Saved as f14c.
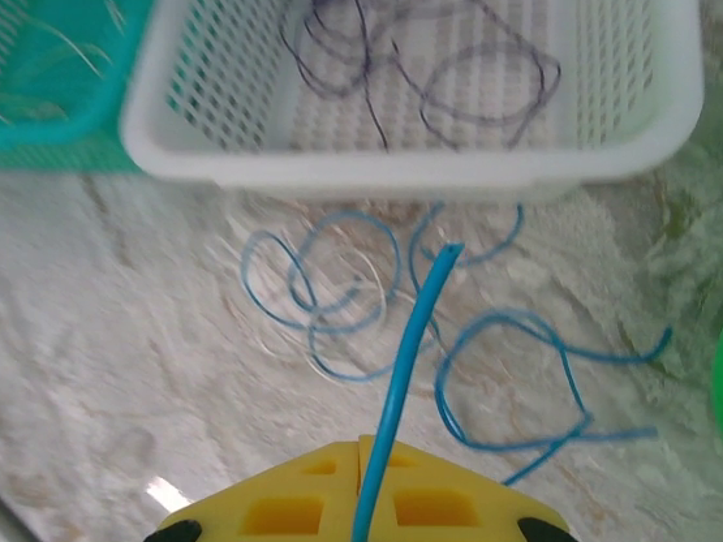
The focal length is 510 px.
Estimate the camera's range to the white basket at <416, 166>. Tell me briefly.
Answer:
212 millimeters, roughly.
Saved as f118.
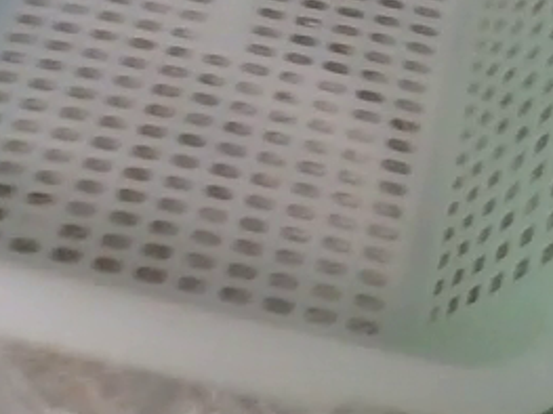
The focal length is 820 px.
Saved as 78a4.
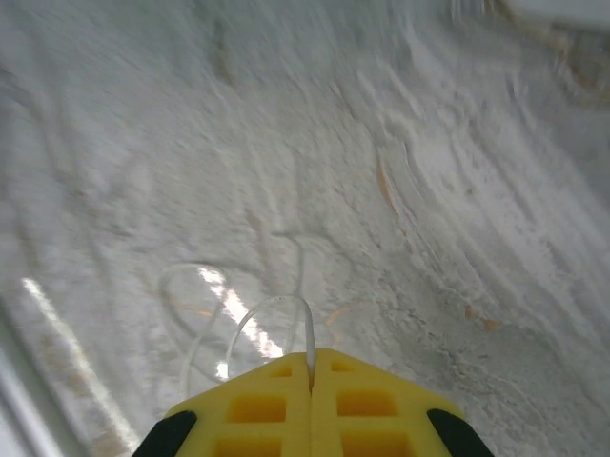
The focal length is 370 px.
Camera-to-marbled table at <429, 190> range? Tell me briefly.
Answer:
141 millimeters.
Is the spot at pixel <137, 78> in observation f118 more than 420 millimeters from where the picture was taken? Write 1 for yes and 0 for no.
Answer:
0
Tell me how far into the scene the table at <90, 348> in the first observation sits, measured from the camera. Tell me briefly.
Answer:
It's 342 millimeters away.
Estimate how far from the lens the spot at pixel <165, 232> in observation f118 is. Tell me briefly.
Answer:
I'd estimate 309 millimeters.
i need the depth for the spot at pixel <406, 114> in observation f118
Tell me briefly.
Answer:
That's 330 millimeters.
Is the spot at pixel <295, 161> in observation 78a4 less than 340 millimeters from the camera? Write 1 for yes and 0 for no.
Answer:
1
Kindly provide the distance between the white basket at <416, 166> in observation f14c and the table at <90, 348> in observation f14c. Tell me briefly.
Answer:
Somewhere around 263 millimeters.
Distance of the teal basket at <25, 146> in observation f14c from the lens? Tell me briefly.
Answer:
About 276 millimeters.
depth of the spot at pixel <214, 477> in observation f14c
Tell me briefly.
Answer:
293 millimeters, roughly.
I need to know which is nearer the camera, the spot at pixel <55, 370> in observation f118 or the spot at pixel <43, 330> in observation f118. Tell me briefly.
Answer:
the spot at pixel <43, 330> in observation f118
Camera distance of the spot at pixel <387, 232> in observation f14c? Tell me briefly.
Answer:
Looks like 321 millimeters.
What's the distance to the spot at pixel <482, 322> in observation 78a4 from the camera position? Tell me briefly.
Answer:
Depth: 131 millimeters.
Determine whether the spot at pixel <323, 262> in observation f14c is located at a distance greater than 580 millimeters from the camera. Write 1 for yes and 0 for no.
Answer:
0
